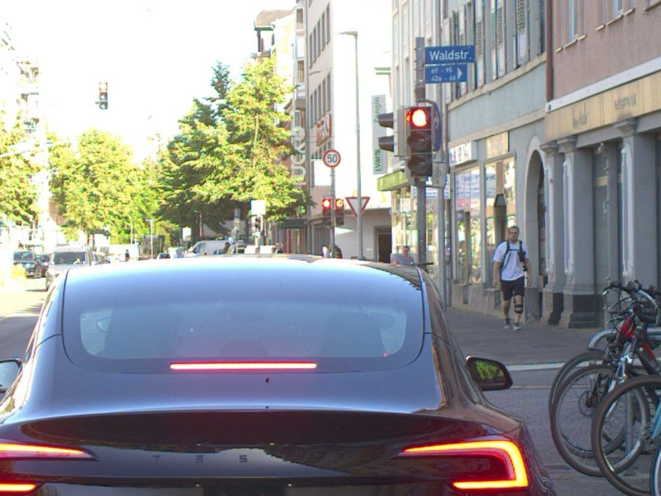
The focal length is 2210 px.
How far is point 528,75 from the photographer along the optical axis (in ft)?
148

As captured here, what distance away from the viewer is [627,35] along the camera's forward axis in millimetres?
34704

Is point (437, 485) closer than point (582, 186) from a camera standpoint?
Yes

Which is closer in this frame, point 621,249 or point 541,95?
point 621,249

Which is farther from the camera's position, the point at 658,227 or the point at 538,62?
the point at 538,62

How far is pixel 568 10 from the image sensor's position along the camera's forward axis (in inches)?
1563

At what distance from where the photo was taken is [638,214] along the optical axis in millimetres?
35296

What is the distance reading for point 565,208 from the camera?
130 feet

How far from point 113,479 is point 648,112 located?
1074 inches

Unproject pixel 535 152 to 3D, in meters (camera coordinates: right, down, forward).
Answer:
(4.07, -1.87, 44.17)

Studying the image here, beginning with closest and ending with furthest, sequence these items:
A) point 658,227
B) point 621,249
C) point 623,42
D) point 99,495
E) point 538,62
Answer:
point 99,495 → point 658,227 → point 623,42 → point 621,249 → point 538,62

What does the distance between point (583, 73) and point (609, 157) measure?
1971 millimetres

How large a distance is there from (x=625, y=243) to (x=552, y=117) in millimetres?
4991

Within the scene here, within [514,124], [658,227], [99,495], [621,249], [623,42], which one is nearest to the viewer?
[99,495]

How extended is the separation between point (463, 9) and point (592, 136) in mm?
19808

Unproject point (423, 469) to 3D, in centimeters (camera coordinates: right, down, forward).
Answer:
(24, 57, 577)

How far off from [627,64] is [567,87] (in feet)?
17.0

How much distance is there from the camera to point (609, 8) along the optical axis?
36.1 meters

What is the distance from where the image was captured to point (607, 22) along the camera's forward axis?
120ft

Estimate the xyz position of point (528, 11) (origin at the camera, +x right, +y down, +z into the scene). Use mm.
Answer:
(4018, -4762, 45254)

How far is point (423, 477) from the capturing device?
225 inches

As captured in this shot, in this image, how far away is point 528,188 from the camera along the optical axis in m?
46.1

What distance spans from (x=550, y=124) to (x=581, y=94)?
3455 mm
